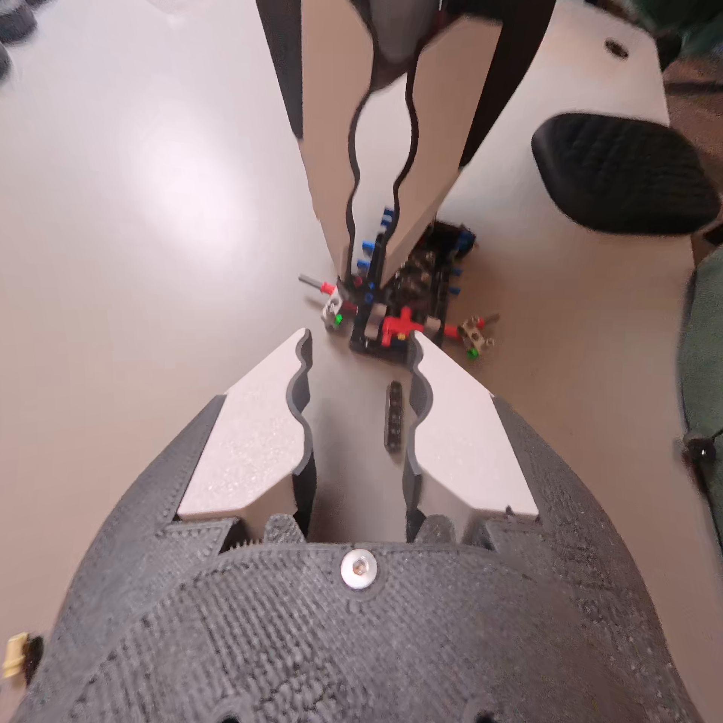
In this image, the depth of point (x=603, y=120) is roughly 11.3 in.
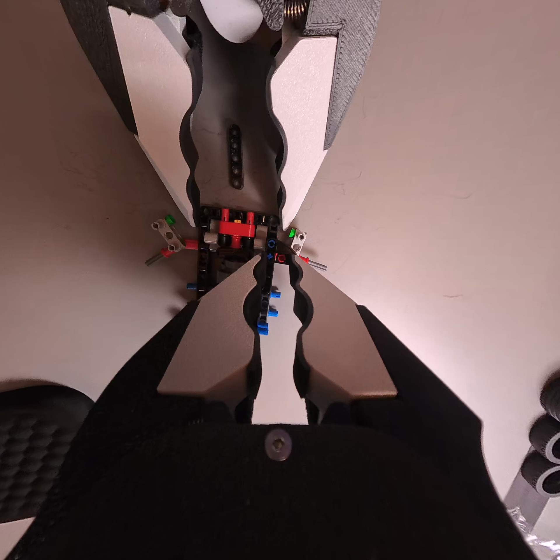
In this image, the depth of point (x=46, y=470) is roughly 8.1 in.
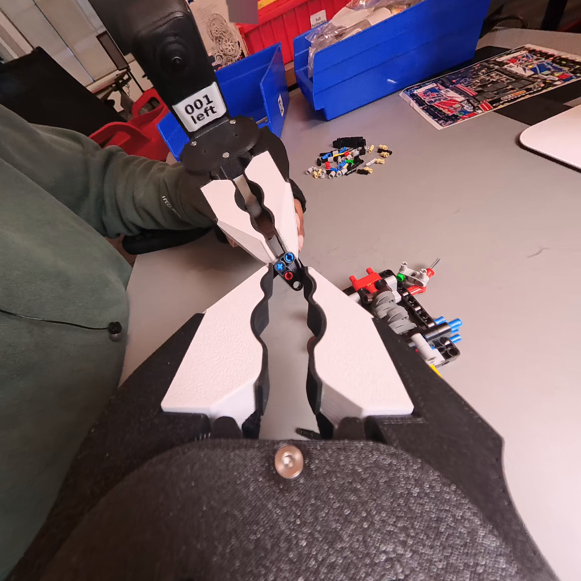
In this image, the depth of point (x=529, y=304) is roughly 7.0 in.
